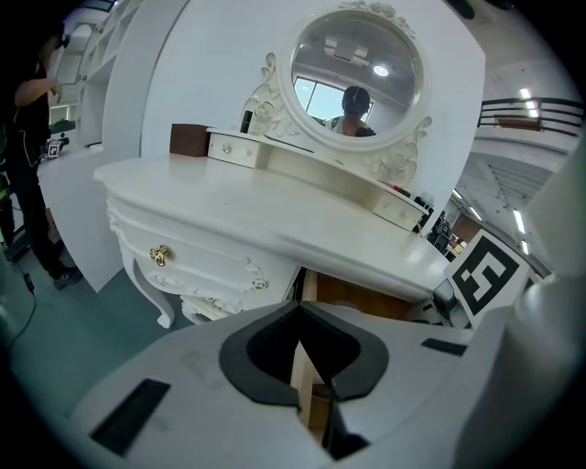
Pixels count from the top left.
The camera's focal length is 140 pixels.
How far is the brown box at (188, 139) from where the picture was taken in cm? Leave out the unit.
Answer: 30.3
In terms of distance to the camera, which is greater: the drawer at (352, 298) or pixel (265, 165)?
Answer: pixel (265, 165)
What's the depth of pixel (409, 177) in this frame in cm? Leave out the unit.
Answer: 39.9
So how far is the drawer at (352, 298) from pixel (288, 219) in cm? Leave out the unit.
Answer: 21.9
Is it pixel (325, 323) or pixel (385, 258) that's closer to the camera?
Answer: pixel (325, 323)
